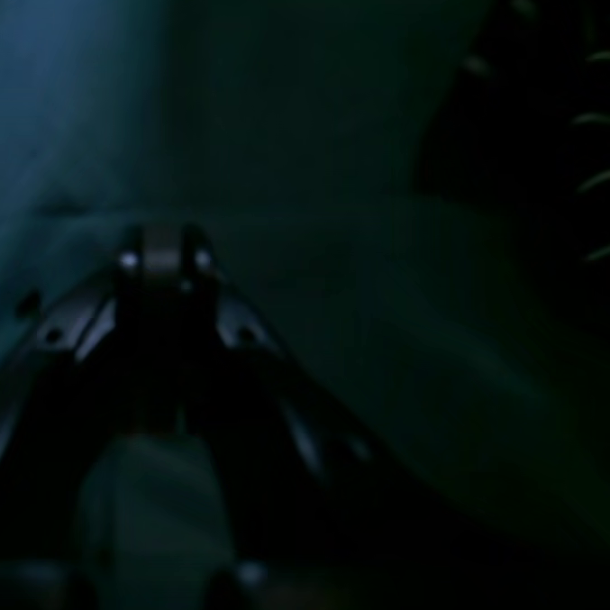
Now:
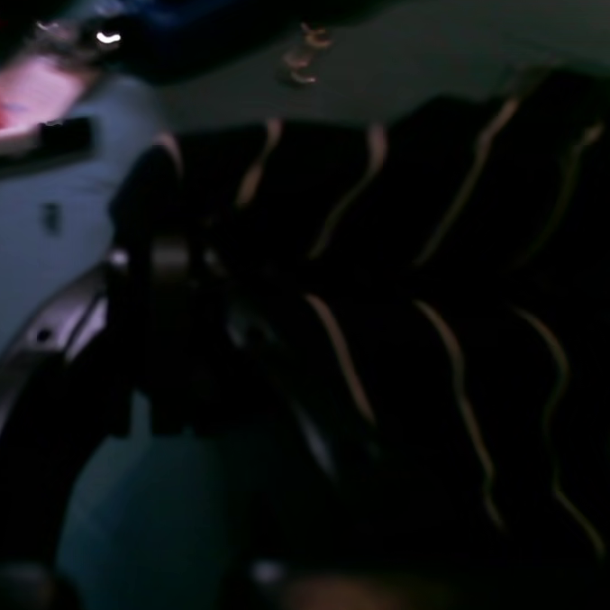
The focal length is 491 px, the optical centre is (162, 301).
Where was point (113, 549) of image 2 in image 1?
[75, 143]
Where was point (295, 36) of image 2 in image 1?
out of view
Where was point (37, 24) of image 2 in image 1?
out of view
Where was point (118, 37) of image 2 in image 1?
out of view
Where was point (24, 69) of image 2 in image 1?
out of view
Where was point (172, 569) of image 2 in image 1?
[114, 153]
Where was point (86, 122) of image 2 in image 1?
out of view
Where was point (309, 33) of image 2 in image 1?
out of view
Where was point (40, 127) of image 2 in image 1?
out of view
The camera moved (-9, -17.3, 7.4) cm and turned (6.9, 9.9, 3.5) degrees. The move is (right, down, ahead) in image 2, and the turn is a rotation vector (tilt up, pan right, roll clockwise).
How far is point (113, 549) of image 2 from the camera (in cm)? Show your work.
Match in image 1: (75, 143)
Lens distortion: small
Corrected for the turn = (75, 143) rotated by (-6.9, -9.9, -3.5) degrees = (-20, 209)
Parallax in y = 209 - 549 = -340 px
Pixels from centre = 209 - 301 = -92 px
Depth = (focal length * move down - pixels from centre * move ahead) / parallax = (491 * (-17.3) - (-92) * 7.4) / (-340) = (-8494.3 - (-680.8)) / (-340) = -7813.5 / (-340) = 23.0 cm
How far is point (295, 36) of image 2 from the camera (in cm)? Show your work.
Match in image 1: out of view, so can't triangulate
Estimated depth ≈ 35.4 cm
